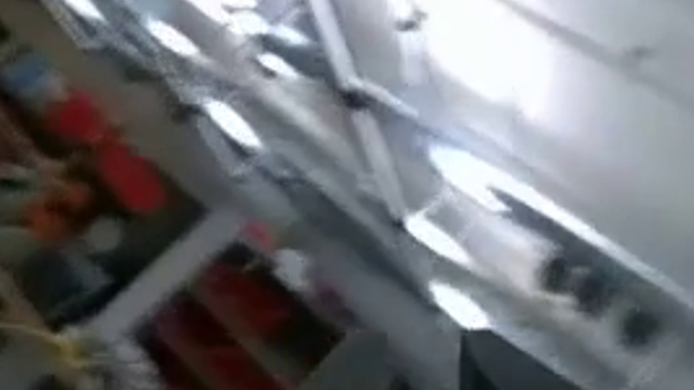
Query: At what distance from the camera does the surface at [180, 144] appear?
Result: Roughly 6533 millimeters from the viewpoint.
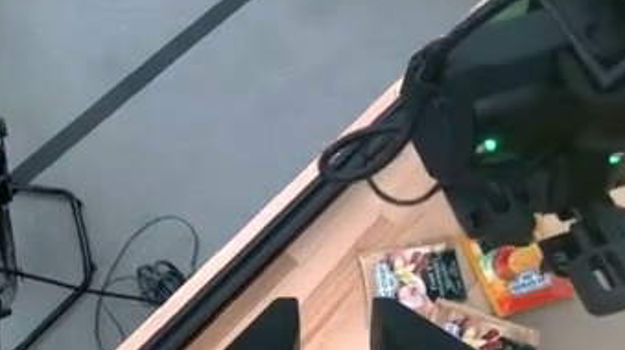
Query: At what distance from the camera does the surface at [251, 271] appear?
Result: Roughly 468 millimeters from the viewpoint.
